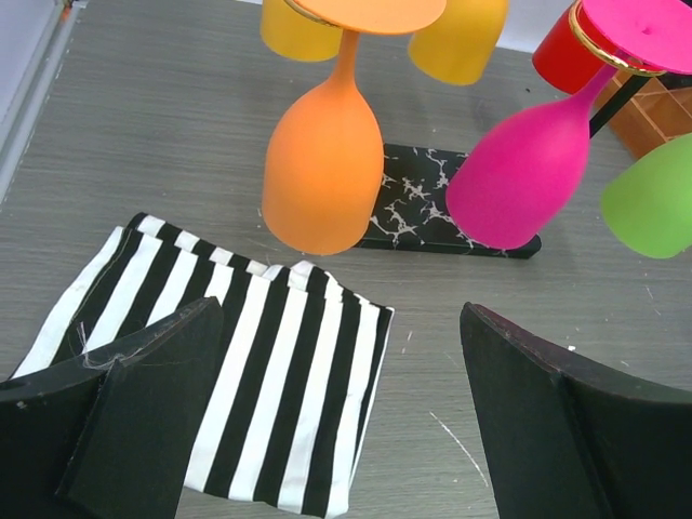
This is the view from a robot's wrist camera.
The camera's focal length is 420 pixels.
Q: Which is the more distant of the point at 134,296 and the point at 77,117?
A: The point at 77,117
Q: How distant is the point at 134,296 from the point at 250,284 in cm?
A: 10.3 centimetres
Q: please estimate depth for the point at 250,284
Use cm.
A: 40.4 centimetres
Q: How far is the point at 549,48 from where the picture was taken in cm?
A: 44.2 centimetres
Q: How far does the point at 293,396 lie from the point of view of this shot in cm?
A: 36.8 centimetres
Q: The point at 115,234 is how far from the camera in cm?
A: 40.4 centimetres
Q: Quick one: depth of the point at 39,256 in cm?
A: 38.6 centimetres
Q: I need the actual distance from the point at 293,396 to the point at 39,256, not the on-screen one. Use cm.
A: 26.7 centimetres
